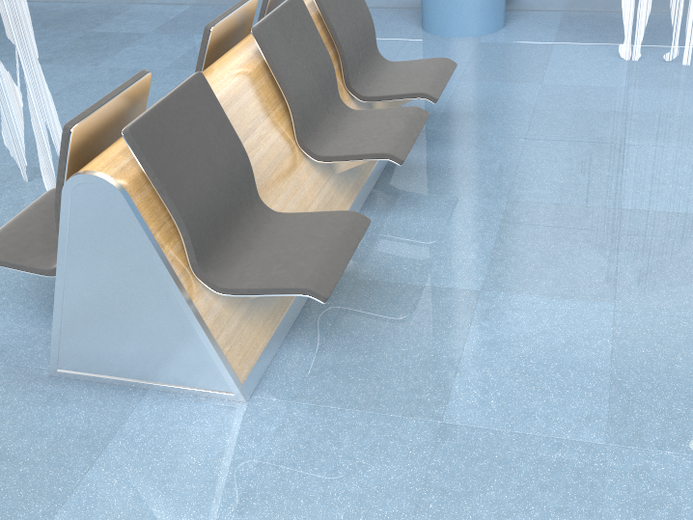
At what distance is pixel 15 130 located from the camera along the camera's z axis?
416 centimetres

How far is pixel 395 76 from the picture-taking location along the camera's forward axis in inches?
163

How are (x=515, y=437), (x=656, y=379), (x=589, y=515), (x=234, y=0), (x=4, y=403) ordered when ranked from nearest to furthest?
1. (x=589, y=515)
2. (x=515, y=437)
3. (x=656, y=379)
4. (x=4, y=403)
5. (x=234, y=0)

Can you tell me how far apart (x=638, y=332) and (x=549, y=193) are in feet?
3.51

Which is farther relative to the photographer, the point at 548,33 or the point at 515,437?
the point at 548,33

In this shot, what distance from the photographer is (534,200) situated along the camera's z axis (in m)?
3.78

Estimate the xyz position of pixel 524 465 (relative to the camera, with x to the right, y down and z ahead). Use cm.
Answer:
(51, 59, 243)

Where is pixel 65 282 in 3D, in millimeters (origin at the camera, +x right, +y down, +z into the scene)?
(-877, 70, 2723)

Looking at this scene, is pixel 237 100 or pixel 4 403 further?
pixel 237 100

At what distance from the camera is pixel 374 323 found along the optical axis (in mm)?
3084

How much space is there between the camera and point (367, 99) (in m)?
3.97

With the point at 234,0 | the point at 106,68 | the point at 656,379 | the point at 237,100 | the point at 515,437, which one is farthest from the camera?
the point at 234,0

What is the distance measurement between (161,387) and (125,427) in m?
0.19

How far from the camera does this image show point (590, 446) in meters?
2.47

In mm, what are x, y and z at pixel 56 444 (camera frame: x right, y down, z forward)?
(-892, 569, 2682)

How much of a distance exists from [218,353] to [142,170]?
0.61m

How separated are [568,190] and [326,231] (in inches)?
57.8

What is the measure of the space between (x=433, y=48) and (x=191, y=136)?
331cm

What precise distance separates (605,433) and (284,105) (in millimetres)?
1772

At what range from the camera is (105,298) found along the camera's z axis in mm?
2716

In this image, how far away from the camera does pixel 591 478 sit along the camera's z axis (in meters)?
2.36

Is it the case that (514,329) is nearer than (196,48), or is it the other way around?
(514,329)

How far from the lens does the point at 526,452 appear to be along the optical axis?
2.47 m
